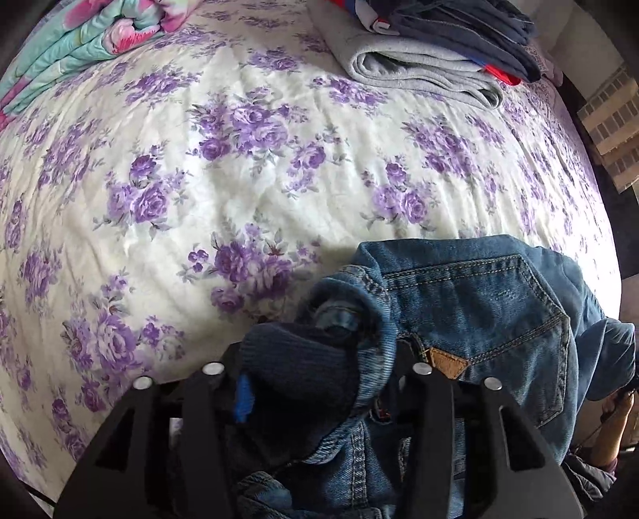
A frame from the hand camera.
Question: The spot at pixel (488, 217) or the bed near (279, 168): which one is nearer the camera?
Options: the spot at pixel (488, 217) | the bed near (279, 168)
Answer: the bed near (279, 168)

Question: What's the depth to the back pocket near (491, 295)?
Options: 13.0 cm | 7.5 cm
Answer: 13.0 cm

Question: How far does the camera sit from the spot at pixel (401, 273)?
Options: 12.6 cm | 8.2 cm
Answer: 12.6 cm

